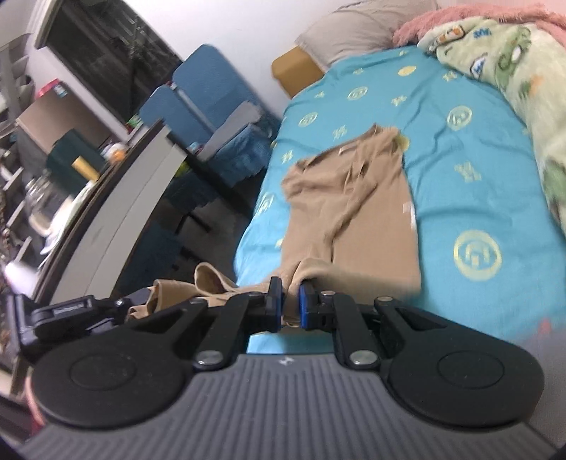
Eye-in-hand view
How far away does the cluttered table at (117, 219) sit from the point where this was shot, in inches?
around 27.1 in

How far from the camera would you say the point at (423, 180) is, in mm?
around 432 mm

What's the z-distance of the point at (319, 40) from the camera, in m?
around 0.983 m

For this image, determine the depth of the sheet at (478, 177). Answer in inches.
around 14.7 in

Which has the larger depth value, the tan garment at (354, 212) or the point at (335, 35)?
the point at (335, 35)

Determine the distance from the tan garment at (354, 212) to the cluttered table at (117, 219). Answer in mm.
around 682 mm

